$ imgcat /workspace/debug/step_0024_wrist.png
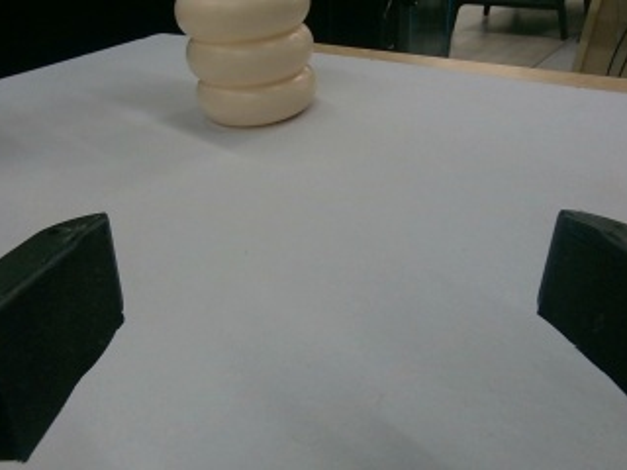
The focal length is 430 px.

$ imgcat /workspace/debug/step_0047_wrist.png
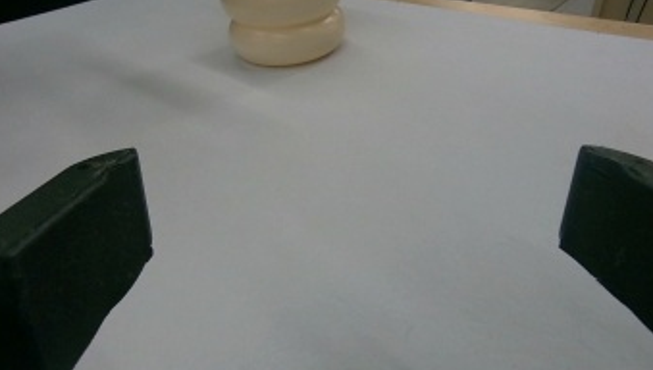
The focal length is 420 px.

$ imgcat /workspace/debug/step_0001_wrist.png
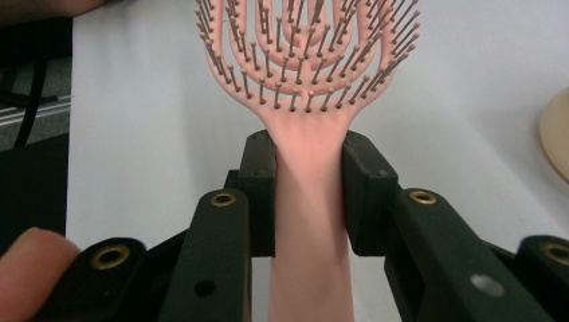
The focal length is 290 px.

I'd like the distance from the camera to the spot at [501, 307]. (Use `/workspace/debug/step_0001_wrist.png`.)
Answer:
~4.4 cm
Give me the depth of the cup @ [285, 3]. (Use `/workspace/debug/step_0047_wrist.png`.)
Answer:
~30.9 cm
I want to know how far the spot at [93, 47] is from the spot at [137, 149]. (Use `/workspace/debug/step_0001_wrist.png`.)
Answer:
~12.7 cm
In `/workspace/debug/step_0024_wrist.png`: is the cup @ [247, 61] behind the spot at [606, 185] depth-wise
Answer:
yes
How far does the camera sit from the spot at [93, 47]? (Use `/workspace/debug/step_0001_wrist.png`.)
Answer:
~25.0 cm
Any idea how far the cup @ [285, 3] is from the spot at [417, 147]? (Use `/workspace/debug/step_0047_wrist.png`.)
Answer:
~15.8 cm
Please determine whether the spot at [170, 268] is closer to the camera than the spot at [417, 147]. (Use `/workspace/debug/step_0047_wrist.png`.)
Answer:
yes
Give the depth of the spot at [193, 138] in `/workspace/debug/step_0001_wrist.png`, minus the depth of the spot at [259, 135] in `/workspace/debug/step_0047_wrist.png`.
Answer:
-6.7 cm
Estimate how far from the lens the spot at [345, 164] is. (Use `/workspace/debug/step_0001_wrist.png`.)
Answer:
~9.6 cm
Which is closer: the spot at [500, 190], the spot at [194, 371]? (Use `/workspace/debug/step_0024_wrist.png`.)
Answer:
the spot at [194, 371]
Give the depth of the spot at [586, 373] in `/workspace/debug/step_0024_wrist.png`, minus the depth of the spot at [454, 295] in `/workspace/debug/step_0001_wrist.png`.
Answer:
10.3 cm
